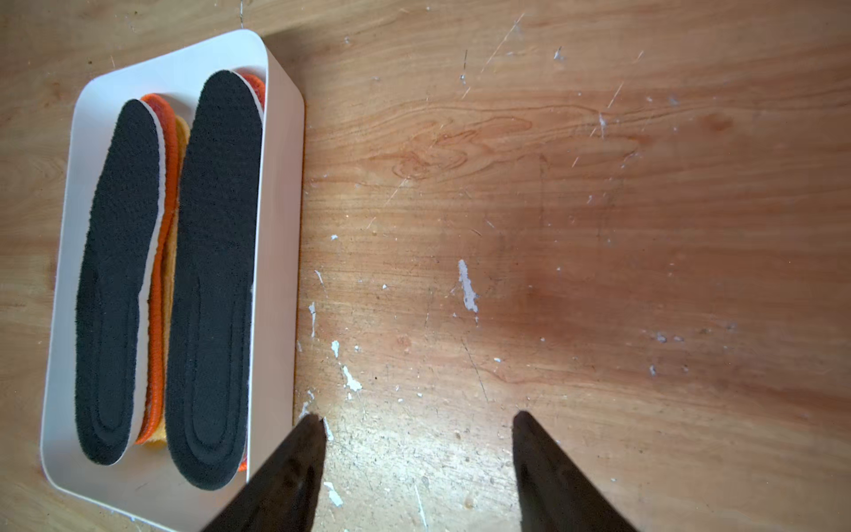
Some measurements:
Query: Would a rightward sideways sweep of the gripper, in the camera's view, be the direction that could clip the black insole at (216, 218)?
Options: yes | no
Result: no
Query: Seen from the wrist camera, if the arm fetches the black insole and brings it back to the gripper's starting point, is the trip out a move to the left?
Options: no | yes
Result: yes
